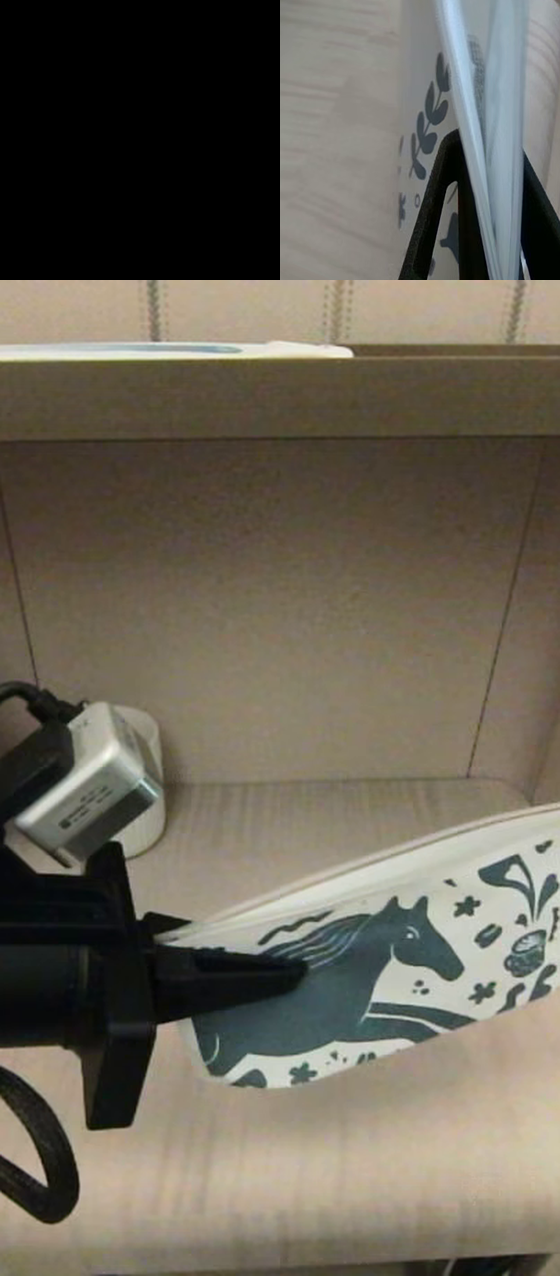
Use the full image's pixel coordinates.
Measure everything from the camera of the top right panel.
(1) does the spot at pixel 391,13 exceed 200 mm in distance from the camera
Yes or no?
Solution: Yes
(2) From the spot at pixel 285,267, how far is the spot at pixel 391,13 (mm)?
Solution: 184 mm
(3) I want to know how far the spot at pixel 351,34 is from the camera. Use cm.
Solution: 31.8 cm
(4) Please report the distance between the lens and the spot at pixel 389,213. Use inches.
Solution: 9.6 in
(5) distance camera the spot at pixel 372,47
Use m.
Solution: 0.311 m
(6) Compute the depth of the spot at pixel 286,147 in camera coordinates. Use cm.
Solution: 26.5 cm
